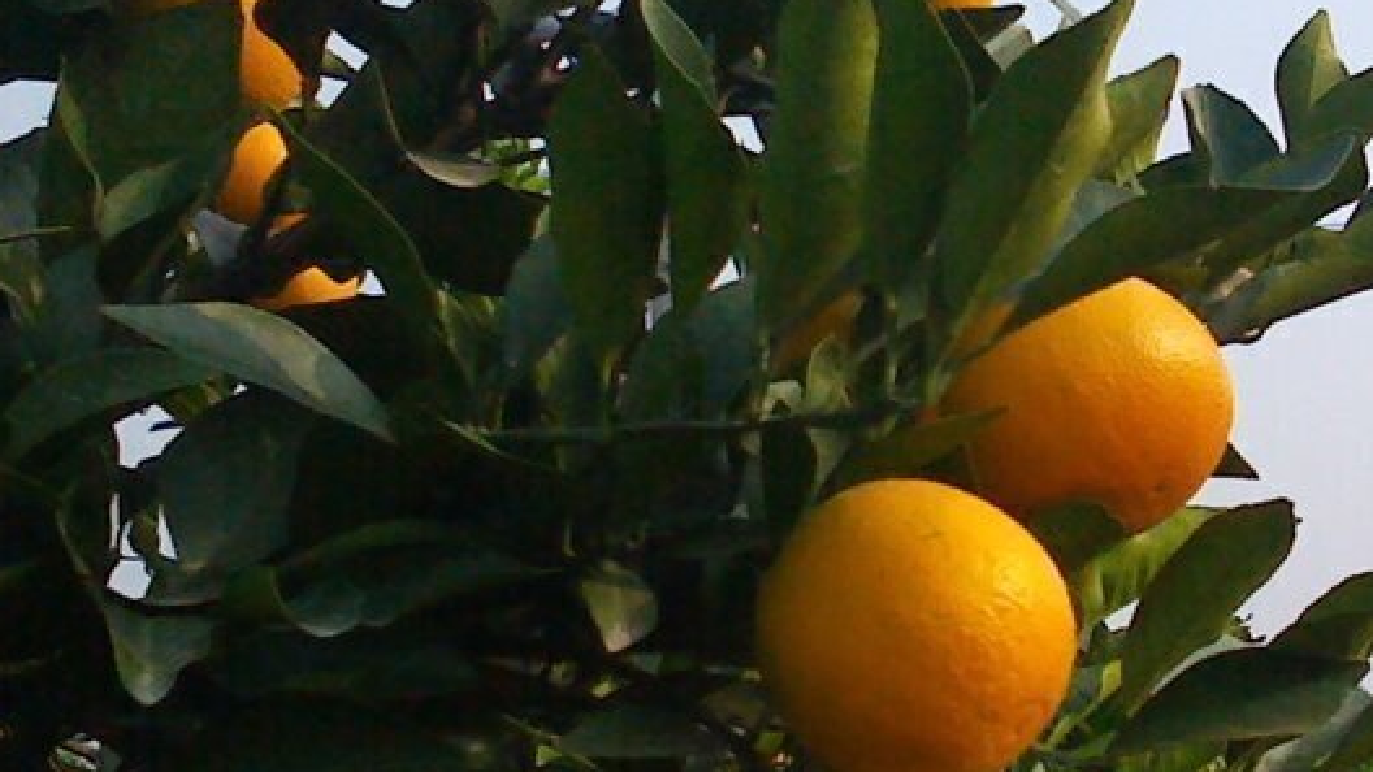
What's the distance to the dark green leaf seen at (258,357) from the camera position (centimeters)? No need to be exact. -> 77 cm
